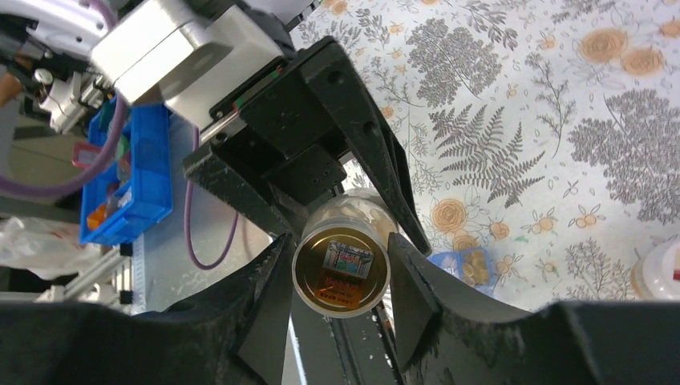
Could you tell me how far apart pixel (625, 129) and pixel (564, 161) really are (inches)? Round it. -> It's about 2 in.
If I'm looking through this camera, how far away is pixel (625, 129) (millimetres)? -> Looks like 330 mm.
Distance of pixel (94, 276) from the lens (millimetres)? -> Somewhere near 775 mm.
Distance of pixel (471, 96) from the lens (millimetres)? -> Depth: 423 mm.
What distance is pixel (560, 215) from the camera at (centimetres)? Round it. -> Estimated at 34 cm.
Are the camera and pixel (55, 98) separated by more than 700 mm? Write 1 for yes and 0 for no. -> 1
